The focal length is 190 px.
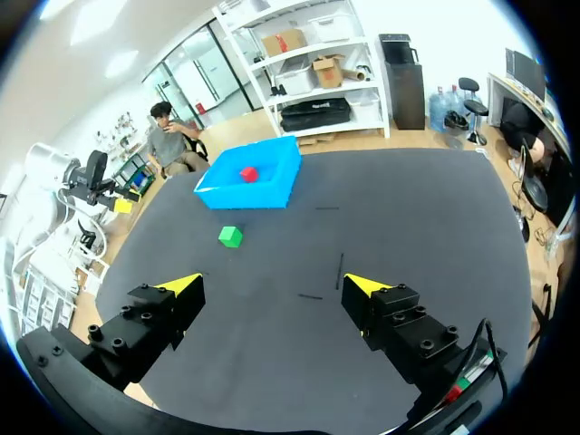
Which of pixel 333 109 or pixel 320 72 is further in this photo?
pixel 333 109

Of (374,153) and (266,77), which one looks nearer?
(374,153)

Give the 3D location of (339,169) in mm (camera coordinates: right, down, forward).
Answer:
(130, -90, 400)

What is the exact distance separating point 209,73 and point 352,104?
311.7cm

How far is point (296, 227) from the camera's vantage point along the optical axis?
34.4 cm

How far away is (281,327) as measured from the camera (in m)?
0.235

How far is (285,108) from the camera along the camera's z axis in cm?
187.0

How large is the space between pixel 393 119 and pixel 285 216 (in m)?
1.951

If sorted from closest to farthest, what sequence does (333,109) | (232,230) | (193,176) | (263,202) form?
1. (232,230)
2. (263,202)
3. (193,176)
4. (333,109)

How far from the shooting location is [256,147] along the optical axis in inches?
18.57

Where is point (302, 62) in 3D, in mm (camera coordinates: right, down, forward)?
(194, -1288, 1279)

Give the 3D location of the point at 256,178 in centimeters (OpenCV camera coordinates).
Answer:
(-5.8, -8.2, 47.9)

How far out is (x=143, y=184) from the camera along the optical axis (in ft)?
10.237

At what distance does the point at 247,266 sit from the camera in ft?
1.073

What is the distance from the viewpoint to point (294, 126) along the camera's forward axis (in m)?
1.799

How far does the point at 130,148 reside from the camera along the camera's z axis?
3166 mm

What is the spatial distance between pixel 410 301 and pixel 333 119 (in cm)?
187.3

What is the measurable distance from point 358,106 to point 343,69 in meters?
0.410

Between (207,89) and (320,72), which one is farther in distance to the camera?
(207,89)

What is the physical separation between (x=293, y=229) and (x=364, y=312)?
0.871 feet

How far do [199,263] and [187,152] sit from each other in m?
1.579

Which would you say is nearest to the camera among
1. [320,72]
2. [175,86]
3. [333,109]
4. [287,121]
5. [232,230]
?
[232,230]

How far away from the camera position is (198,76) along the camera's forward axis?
9.753 feet
